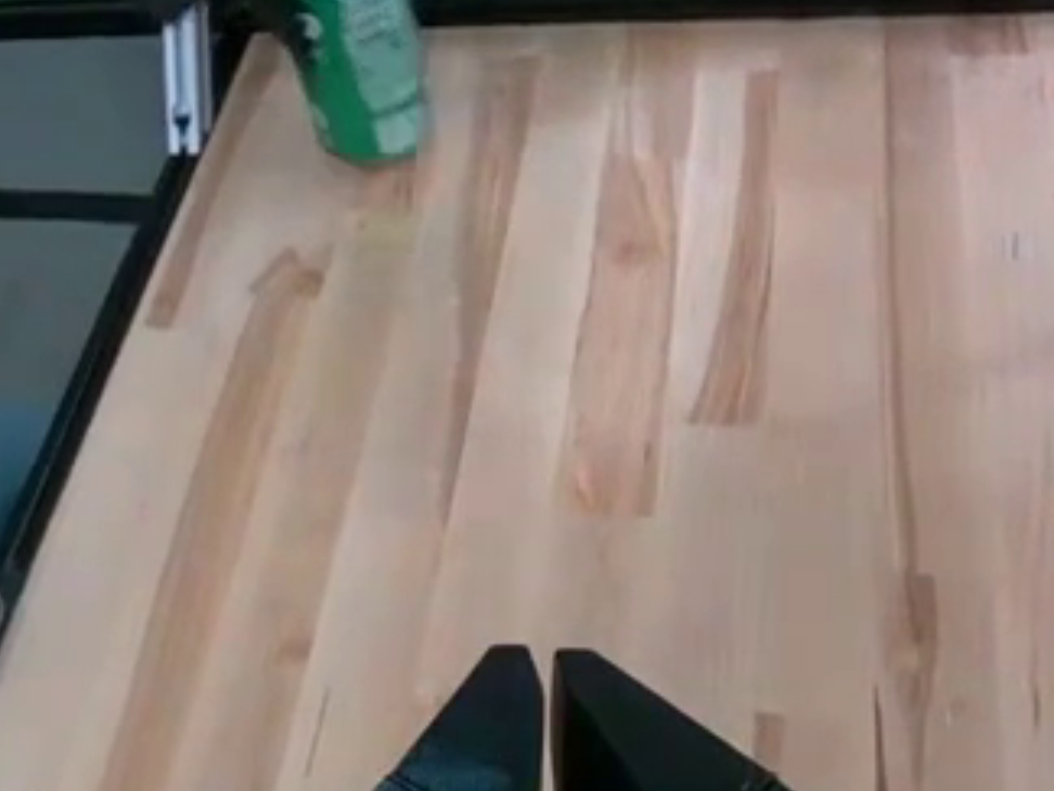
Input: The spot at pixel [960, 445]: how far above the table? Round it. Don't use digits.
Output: zero centimetres
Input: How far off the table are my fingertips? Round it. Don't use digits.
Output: twenty-nine centimetres
